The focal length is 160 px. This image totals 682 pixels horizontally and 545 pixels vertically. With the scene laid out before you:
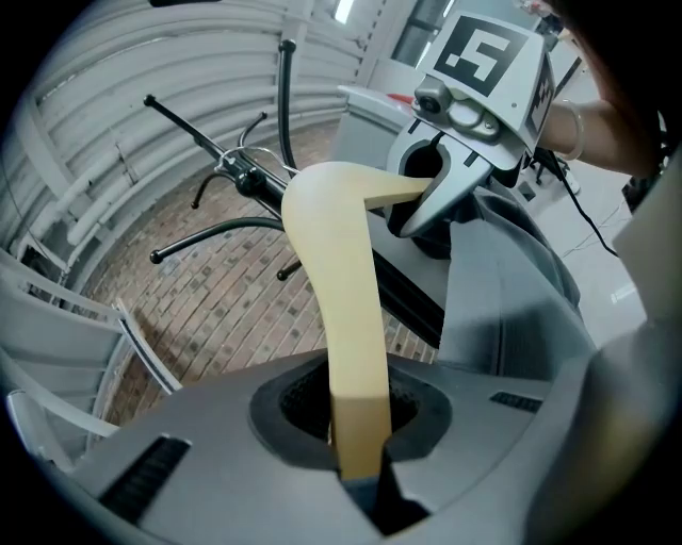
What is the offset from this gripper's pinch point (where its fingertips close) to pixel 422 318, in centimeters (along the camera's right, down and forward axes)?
(9.8, 1.1, 8.7)

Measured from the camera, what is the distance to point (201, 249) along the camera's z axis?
614mm

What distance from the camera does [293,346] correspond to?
570 mm

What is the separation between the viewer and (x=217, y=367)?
453 mm

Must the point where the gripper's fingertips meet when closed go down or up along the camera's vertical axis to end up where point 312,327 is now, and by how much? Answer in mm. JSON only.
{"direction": "down", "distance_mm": 175}

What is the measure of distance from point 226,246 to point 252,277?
21.5cm

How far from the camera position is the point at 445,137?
0.094 m

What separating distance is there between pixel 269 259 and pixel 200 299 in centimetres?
34.3

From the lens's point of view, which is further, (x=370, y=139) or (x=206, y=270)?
(x=206, y=270)

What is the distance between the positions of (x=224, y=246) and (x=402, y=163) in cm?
80.7

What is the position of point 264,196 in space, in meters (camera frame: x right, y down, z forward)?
(-0.113, -0.108, 0.208)

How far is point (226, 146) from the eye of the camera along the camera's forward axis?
86.4 cm

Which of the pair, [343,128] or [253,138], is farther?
[253,138]

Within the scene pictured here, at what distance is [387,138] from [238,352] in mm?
809

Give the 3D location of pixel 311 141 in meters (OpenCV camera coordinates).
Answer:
(-0.302, -1.270, 1.304)

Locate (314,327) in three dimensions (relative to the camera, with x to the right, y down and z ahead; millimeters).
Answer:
(-112, 229, 623)

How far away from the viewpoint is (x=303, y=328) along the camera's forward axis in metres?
0.610

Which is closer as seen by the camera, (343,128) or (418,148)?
(418,148)

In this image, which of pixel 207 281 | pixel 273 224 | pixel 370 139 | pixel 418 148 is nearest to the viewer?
pixel 418 148

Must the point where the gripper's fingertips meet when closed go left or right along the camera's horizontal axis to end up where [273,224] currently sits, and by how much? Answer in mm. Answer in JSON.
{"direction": "left", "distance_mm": 101}

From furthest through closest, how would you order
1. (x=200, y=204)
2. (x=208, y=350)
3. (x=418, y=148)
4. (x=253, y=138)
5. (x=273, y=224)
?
(x=253, y=138) > (x=200, y=204) > (x=208, y=350) > (x=273, y=224) > (x=418, y=148)

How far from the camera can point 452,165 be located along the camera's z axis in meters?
0.097

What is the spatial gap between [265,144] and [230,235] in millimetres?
1038

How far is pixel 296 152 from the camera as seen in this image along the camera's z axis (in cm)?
113.9

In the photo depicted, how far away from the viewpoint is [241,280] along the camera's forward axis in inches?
24.31

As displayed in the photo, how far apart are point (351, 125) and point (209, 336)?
32.72 inches

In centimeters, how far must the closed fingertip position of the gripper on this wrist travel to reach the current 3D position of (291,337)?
55.5
